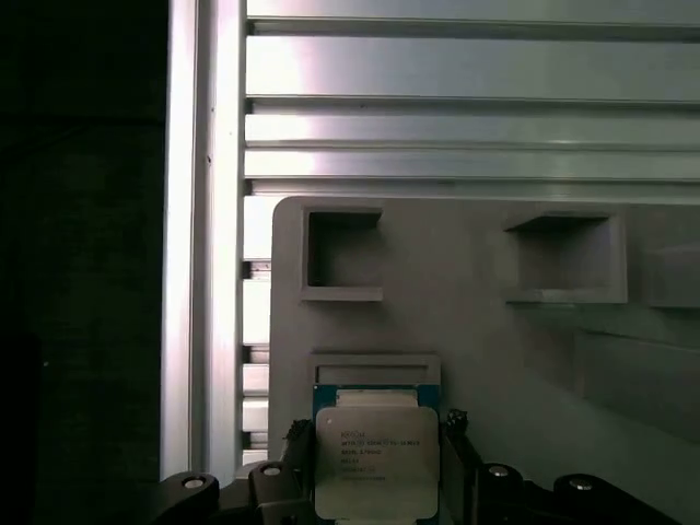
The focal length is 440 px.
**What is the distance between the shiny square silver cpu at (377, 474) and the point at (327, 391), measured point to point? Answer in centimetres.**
Roughly 3.3 centimetres.

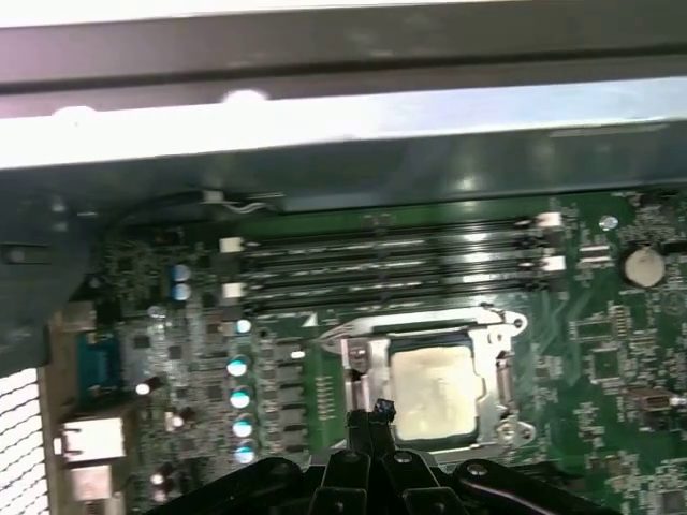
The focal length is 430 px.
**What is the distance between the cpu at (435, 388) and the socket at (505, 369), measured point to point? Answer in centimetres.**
Roughly 3.7 centimetres.

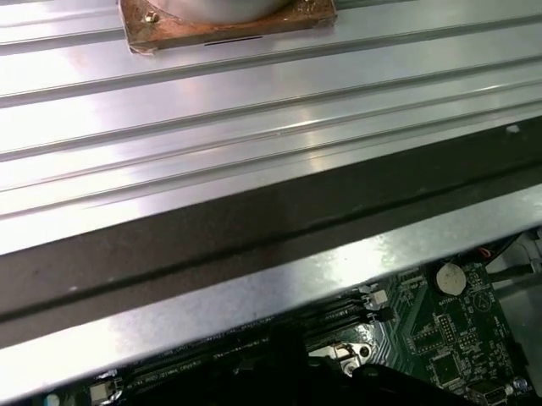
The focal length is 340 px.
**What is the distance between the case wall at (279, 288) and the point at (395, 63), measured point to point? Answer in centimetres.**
Roughly 27.1 centimetres.

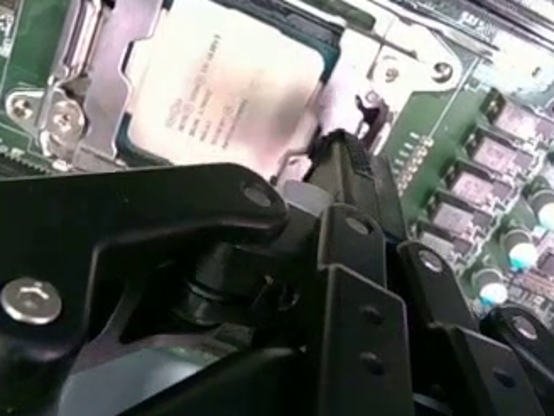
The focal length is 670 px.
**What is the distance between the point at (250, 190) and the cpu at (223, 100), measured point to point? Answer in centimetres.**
Roughly 5.7 centimetres.

